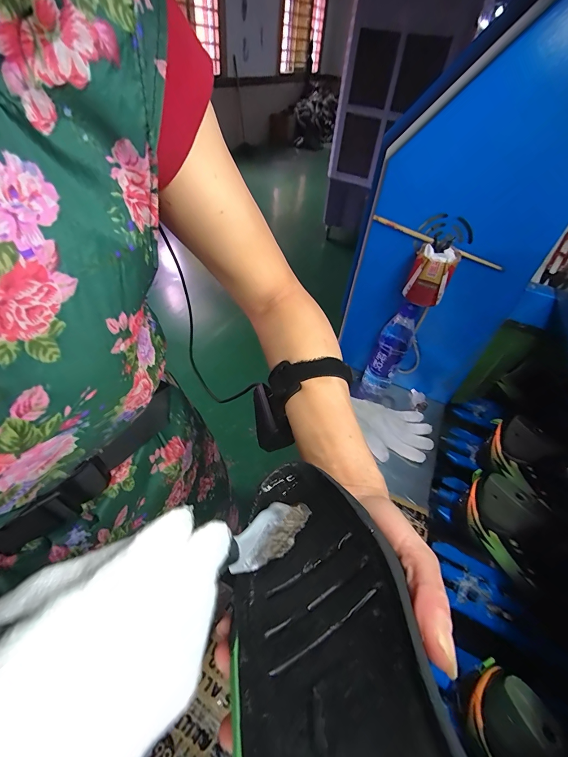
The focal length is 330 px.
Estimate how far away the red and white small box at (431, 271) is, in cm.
55.7
